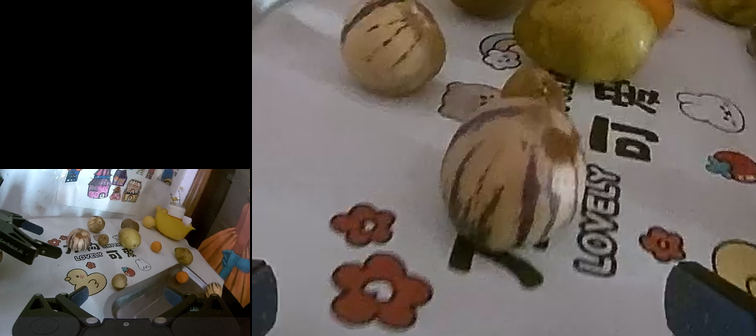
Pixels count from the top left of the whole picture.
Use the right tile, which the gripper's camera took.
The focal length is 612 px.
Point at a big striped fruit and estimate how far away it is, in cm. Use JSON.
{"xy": [511, 186], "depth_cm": 18.4}
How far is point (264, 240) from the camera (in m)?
0.189
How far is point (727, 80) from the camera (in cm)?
35.2
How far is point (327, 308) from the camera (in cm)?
17.1
